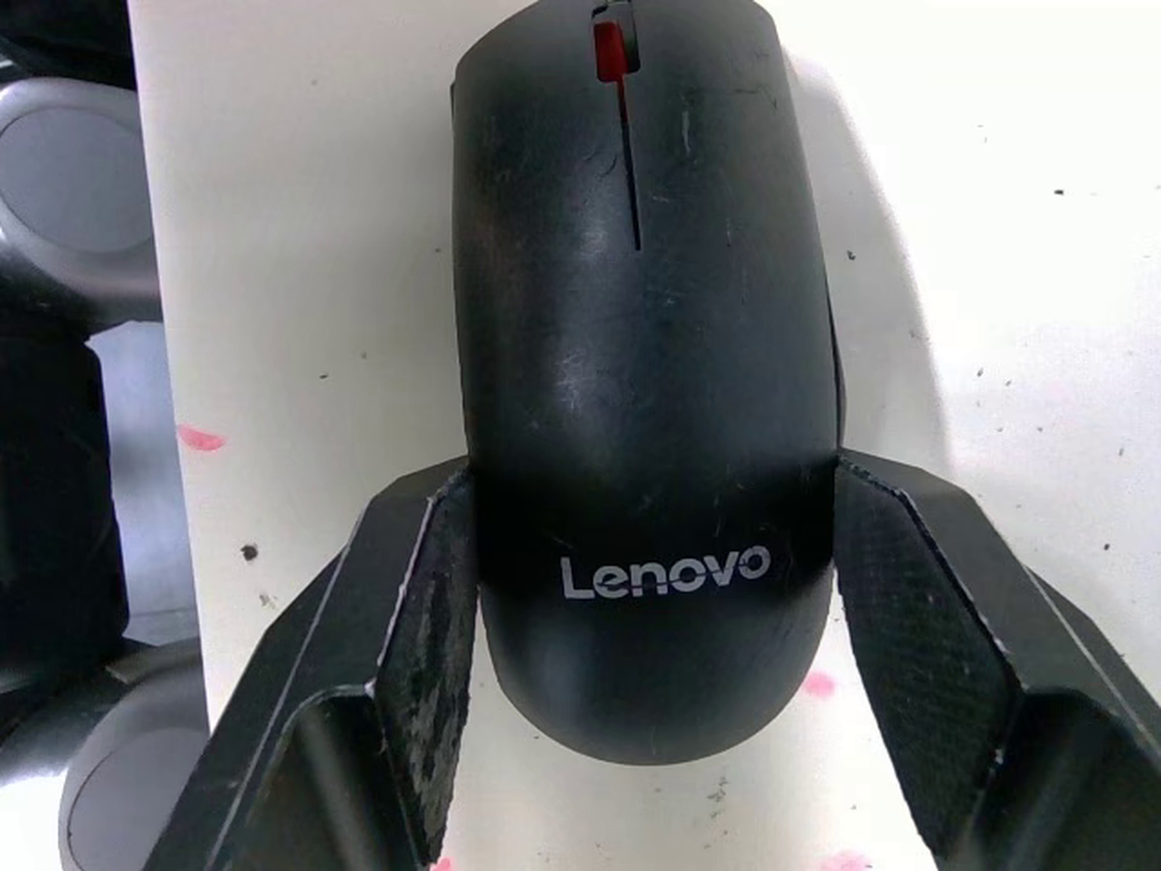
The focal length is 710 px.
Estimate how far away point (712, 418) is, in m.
0.085
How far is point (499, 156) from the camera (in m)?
0.097
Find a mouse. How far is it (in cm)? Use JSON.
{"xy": [650, 372], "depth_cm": 8.6}
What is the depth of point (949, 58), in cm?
13.1
